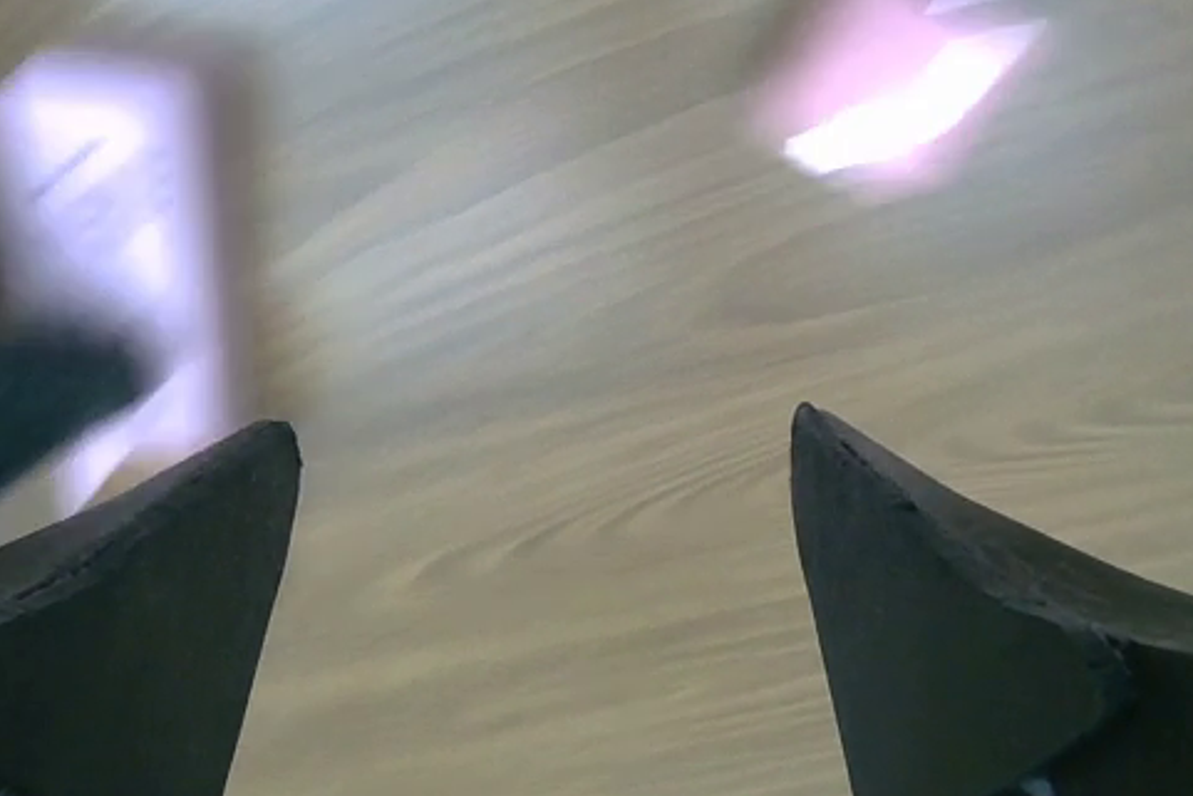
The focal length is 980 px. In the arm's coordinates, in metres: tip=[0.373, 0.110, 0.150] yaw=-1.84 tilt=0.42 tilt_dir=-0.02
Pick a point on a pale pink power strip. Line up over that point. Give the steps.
Pale pink power strip: at (93, 140)
Going straight down, the gripper lands at: (605, 177)
Offset right in the picture ≈ -0.120 m
Offset up in the picture ≈ 0.017 m
Picture right, in the arm's axes = (cos(yaw), sin(yaw)) = (cos(-1.84), sin(-1.84)) = (-0.266, -0.964)
Picture up, in the arm's axes = (-sin(yaw), cos(yaw)) = (0.964, -0.266)
Move = offset right × picture right + offset up × picture up = -0.120 × (-0.266, -0.964) + 0.017 × (0.964, -0.266) = (0.048, 0.111) m
New position = tip + move = (0.373, 0.110) + (0.048, 0.111) = (0.421, 0.221) m
Distance to move = √(0.048² + 0.111²) = 0.121 m
Already lined up (within 0.02 m)? 0.121 ≥ 0.02, so no
